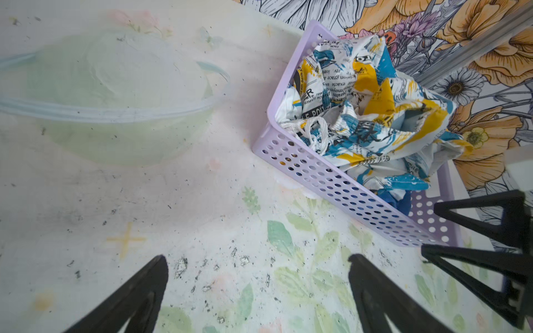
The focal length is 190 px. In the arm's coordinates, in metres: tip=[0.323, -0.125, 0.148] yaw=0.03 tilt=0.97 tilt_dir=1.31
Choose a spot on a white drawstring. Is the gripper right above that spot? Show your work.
White drawstring: pixel (293, 126)
Going straight down, the gripper lands at: (209, 262)
Gap right in the picture: about 0.077 m
Gap up in the picture: about 0.145 m
Picture right, in the arm's axes = (cos(yaw), sin(yaw)) = (cos(0.03), sin(0.03)) = (1.000, 0.030)
Picture up, in the arm's axes = (-sin(yaw), cos(yaw)) = (-0.030, 1.000)
Move = gap right * picture right + gap up * picture up = 0.077 * (1.000, 0.030) + 0.145 * (-0.030, 1.000) = (0.073, 0.147) m
Target = tip + move = (0.323, -0.125) + (0.073, 0.147) = (0.396, 0.022) m
Length of the move = sqrt(0.073^2 + 0.147^2) = 0.164 m
Lined up (within 0.02 m)? 0.164 >= 0.02, so no
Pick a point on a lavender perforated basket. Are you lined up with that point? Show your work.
Lavender perforated basket: pixel (276, 146)
Going straight down, the gripper lands at: (209, 262)
Gap right in the picture: about 0.062 m
Gap up in the picture: about 0.124 m
Picture right, in the arm's axes = (cos(yaw), sin(yaw)) = (cos(0.03), sin(0.03)) = (1.000, 0.030)
Picture up, in the arm's axes = (-sin(yaw), cos(yaw)) = (-0.030, 1.000)
Move = gap right * picture right + gap up * picture up = 0.062 * (1.000, 0.030) + 0.124 * (-0.030, 1.000) = (0.058, 0.126) m
Target = tip + move = (0.323, -0.125) + (0.058, 0.126) = (0.381, 0.001) m
Length of the move = sqrt(0.058^2 + 0.126^2) = 0.139 m
Lined up (within 0.02 m)? 0.139 >= 0.02, so no
